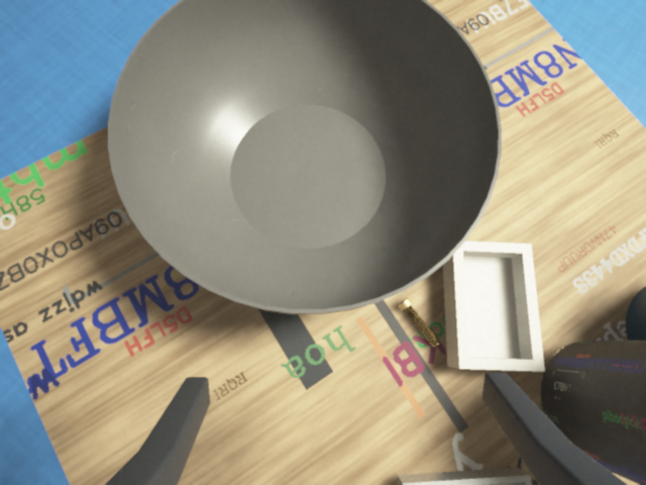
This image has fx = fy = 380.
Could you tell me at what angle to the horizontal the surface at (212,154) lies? About 31 degrees.
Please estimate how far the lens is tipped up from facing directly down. About 15 degrees.
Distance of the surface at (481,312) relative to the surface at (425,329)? About 0.040 m.
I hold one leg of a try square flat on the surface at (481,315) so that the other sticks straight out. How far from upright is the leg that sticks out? About 0 degrees.
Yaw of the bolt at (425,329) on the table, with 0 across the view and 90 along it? About 53 degrees.
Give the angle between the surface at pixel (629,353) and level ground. About 90 degrees.
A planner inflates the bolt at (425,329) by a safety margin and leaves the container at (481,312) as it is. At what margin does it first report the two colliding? About 0.006 m.
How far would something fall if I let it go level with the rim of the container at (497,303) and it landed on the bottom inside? About 0.014 m.
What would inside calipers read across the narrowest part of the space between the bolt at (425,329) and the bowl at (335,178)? About 0.029 m.
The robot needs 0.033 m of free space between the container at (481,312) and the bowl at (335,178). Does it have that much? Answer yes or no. No.
